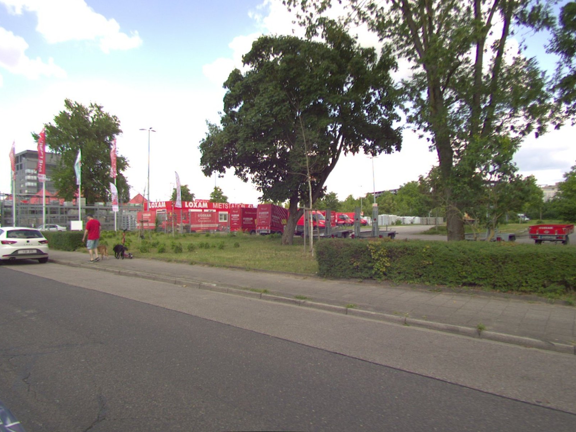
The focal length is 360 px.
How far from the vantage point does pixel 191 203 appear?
44.9 metres

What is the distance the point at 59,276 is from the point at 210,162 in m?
9.33

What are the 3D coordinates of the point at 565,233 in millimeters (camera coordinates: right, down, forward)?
(12303, 770, 16726)

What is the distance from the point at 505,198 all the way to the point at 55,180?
6257 centimetres

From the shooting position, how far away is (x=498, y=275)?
7.04m

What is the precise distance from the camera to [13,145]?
4400cm

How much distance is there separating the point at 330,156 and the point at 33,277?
11936 mm

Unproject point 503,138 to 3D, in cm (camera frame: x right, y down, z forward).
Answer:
(592, -206, 1023)

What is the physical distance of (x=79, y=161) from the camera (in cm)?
5015

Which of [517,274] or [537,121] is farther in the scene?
[537,121]

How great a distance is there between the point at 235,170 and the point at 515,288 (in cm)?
1794

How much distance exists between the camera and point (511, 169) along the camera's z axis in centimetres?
1032

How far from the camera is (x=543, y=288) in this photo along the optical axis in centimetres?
668

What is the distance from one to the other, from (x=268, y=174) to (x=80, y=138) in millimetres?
49980

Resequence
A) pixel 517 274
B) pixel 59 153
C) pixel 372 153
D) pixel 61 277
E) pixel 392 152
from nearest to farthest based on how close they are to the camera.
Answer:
pixel 517 274 < pixel 61 277 < pixel 392 152 < pixel 372 153 < pixel 59 153

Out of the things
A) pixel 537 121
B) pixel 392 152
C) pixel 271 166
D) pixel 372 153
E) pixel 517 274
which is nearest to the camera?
pixel 517 274

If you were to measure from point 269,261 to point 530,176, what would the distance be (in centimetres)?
835

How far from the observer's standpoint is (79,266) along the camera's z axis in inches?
508

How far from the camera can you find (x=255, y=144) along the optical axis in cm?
1813

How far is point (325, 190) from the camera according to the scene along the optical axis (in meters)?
20.3

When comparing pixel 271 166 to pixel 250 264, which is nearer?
pixel 250 264

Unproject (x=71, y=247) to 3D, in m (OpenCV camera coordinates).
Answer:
(-11.43, 1.62, 18.35)
